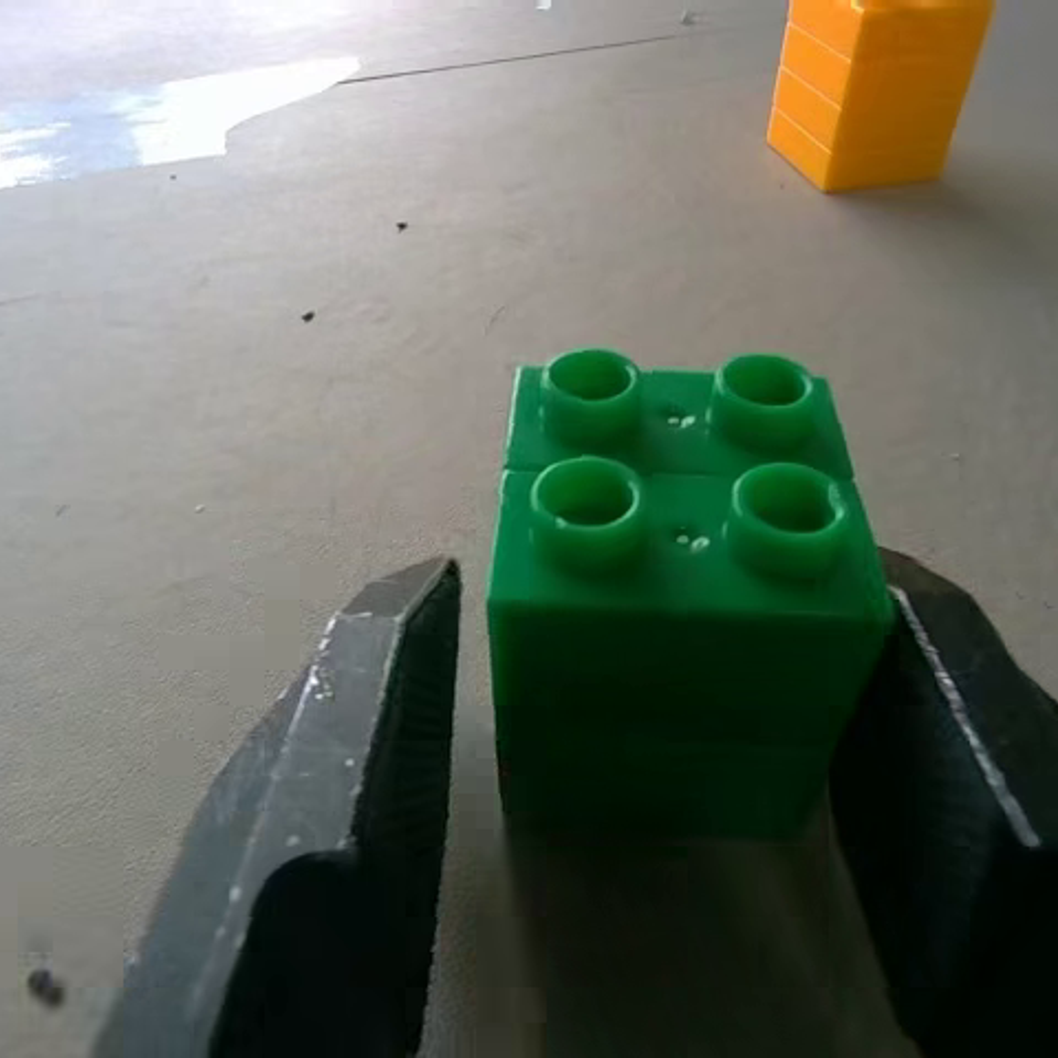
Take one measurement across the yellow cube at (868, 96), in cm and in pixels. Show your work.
Physical size: about 4.3 cm
Edges: (772, 96), (964, 96)
Size in pixels = 964 - 772 = 192 px
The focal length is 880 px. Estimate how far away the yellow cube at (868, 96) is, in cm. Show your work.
Distance from the camera = focal length * physical size / size in pixels = 880 * 4.3 / 192 = 19.7 cm
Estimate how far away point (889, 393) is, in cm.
14.1
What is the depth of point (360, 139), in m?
0.221
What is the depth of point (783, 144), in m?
0.208
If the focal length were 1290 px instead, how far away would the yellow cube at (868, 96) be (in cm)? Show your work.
Distance from the camera = focal length * physical size / size in pixels = 1290 * 4.3 / 192 = 28.9 cm
